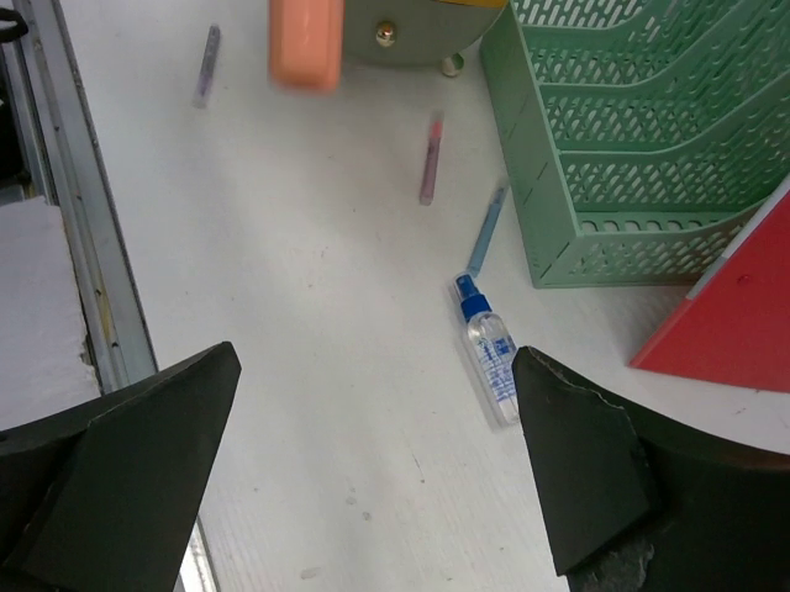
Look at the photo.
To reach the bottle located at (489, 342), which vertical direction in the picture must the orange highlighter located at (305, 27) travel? down
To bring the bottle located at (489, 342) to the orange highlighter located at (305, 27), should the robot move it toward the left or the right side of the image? left
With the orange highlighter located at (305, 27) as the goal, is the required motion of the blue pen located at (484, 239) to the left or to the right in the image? left
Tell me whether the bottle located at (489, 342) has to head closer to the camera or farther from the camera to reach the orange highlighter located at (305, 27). closer
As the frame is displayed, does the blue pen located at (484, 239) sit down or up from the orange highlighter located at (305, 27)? down
